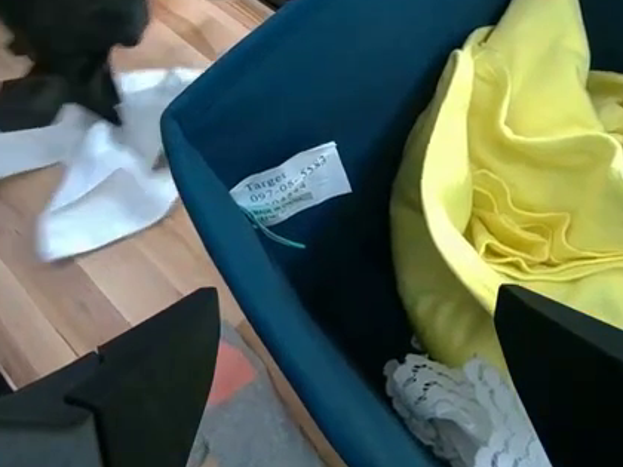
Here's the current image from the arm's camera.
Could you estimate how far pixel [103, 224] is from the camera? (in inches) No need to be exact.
about 17 in
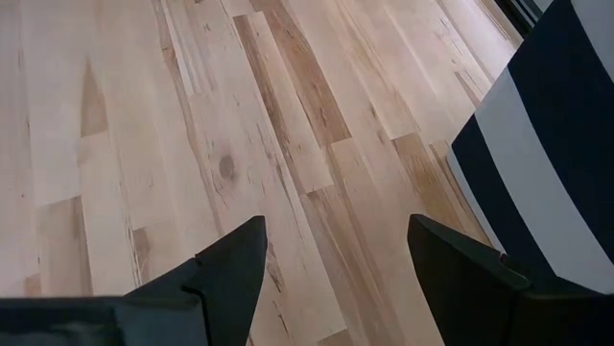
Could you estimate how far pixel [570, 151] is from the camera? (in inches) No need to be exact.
about 8 in
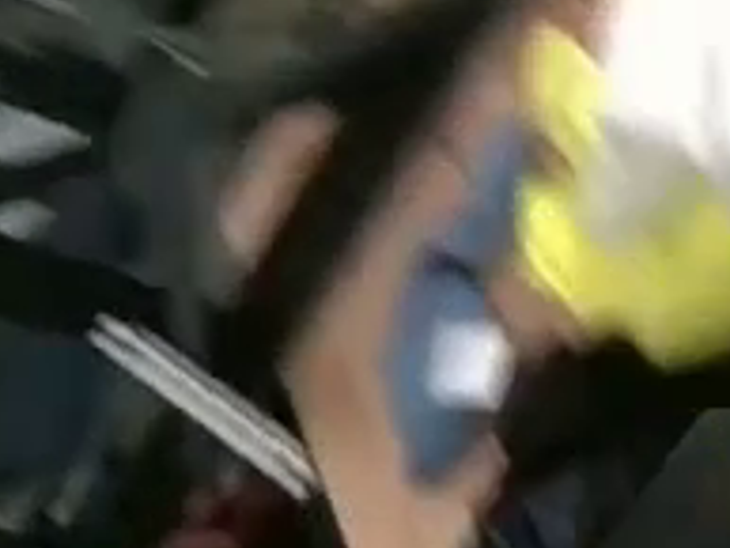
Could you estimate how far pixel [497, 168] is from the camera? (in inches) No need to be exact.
about 26 in
